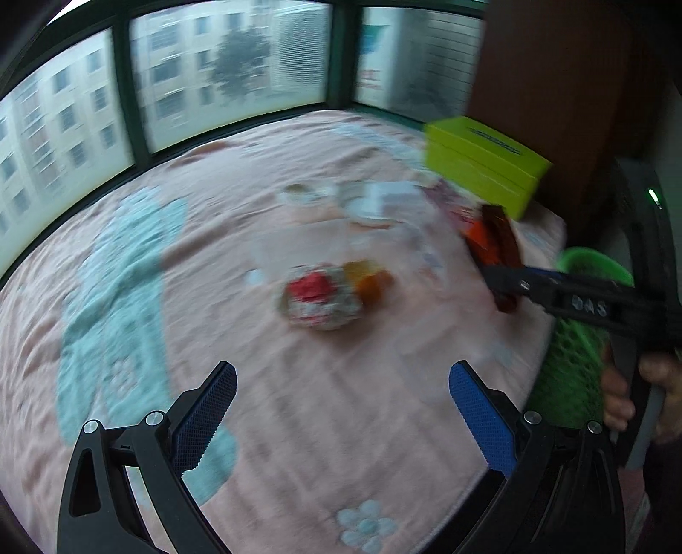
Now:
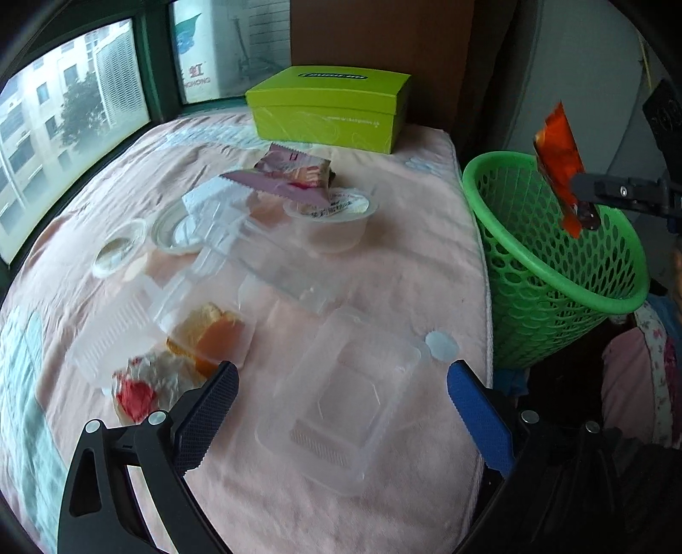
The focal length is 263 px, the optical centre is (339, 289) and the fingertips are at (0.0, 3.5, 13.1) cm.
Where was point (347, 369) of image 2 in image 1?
[447, 339]
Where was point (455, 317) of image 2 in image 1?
[521, 346]
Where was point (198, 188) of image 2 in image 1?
[385, 183]
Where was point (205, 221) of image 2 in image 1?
[387, 209]
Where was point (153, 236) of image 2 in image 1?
[335, 198]
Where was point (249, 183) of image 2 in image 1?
[434, 200]
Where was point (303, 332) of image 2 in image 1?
[426, 307]
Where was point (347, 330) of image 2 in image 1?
[454, 318]
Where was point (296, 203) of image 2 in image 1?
[455, 226]
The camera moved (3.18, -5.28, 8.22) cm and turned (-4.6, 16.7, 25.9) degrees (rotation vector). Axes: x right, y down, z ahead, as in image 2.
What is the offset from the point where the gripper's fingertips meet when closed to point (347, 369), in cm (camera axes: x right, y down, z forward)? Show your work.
In image 1: (447, 339)
Lens distortion: small
With the camera's turn undone = (447, 339) rotated by (4.6, -16.7, -25.9) degrees = (372, 283)
Disparity in y = 283 - 369 = -86 px
Pixels from centre = 283 - 289 = -6 px
Depth = (focal length * move down - pixels from centre * move ahead) / disparity = (263 * (-5.28) - (-6) * 8.22) / (-86) = (-1388.64 - (-49.32)) / (-86) = -1339.32 / (-86) = 15.6 cm
Right of the camera: about 0.5 cm
Down from the camera: about 4.9 cm
Offset = (right, down, depth) - fingertips = (0.5, 4.9, 15.6) - (0.0, 3.5, 13.1) = (0.5, 1.4, 2.5) cm
Between the fingers? no
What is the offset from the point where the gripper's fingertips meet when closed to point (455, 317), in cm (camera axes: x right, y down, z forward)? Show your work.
In image 1: (521, 346)
Lens distortion: too large to triangulate
Estimated depth: about 17.3 cm
Right of the camera: about 8.2 cm
Down from the camera: about 2.0 cm
Offset = (right, down, depth) - fingertips = (8.2, 2.0, 17.3) - (0.0, 3.5, 13.1) = (8.2, -1.5, 4.2) cm
Between the fingers? no
